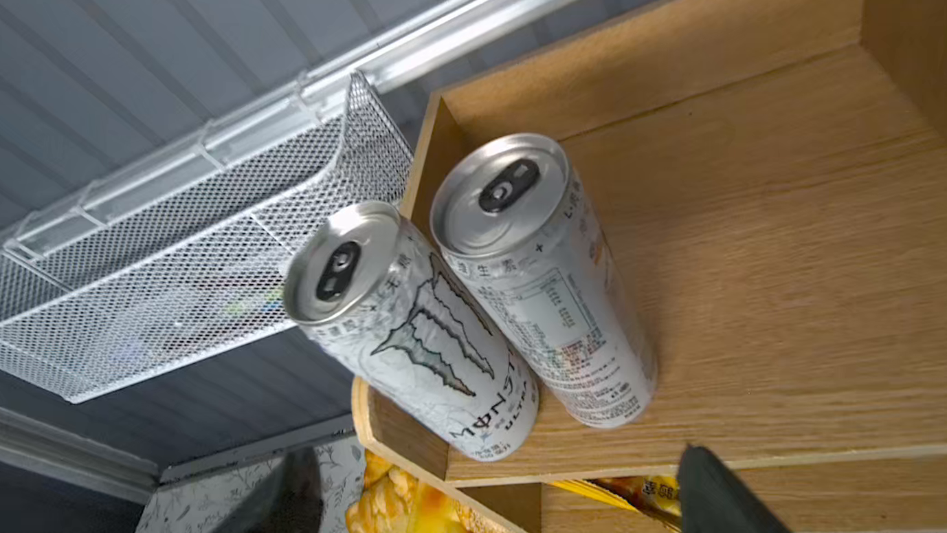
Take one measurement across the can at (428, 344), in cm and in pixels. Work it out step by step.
True size ≈ 14.4 cm
Endpoints: (312, 237), (527, 434)
Apparent size = √((527 − 312)² + (434 − 237)²) = 292 px
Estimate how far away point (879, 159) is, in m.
0.263
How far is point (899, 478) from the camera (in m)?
0.294
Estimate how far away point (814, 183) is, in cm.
27.1
